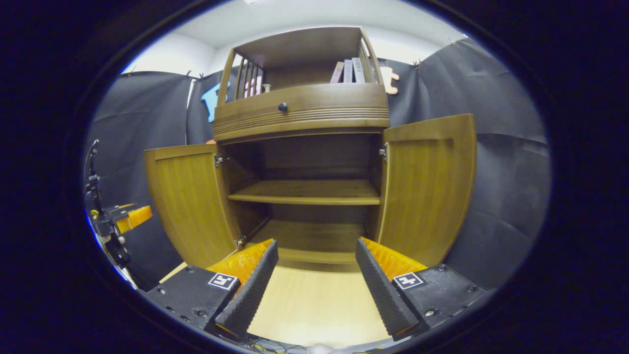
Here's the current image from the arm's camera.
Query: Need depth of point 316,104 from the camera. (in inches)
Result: 4.8
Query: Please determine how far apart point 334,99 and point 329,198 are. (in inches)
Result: 4.2
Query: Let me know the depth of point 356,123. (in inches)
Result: 4.7
